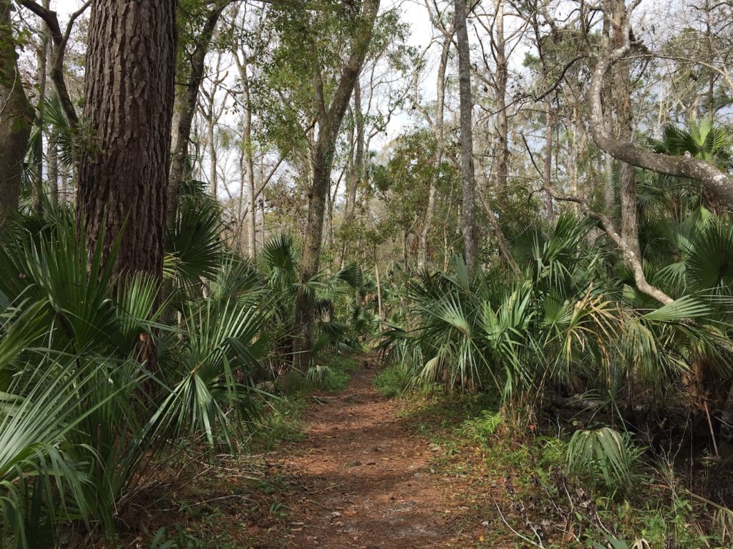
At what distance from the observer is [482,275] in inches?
252

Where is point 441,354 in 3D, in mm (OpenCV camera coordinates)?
(908, 978, 6258)

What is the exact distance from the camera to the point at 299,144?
13.3m

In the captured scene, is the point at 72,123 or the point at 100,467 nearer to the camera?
the point at 100,467

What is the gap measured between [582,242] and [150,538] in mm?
6135

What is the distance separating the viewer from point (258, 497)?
436 cm

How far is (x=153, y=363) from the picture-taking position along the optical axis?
3719mm

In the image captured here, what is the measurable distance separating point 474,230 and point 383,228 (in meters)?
10.00

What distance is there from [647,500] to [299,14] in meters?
7.72

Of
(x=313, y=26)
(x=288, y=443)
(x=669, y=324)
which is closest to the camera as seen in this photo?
(x=669, y=324)

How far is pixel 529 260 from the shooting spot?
6.76 m

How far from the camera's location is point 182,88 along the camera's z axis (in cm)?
942

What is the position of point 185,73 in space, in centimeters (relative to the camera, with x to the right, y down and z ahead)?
(-261, -290, 742)

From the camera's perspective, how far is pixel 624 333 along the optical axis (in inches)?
184

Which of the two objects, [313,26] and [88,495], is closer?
[88,495]

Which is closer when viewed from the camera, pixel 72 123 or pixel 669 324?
pixel 72 123

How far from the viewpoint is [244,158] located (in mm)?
17781

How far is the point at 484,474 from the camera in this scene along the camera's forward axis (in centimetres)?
519

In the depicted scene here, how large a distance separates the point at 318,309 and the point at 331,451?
5.17 m

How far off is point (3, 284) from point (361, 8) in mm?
8888

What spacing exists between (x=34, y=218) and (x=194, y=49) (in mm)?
3623

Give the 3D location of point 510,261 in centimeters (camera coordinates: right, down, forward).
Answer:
(185, -17, 660)

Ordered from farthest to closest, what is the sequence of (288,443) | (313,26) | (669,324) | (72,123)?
1. (313,26)
2. (288,443)
3. (669,324)
4. (72,123)
